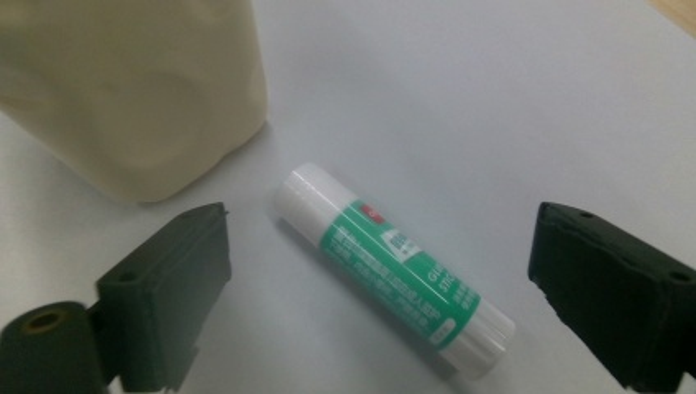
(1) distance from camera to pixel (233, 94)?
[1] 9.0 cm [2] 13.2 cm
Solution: 2
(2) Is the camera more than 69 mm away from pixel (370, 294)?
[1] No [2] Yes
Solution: 2
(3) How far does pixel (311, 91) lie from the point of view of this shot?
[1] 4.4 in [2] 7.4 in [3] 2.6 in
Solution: 2
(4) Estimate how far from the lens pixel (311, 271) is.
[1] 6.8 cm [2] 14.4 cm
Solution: 2
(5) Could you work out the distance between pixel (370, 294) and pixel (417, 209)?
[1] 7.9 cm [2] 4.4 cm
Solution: 2
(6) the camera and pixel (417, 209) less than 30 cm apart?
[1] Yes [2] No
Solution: 1
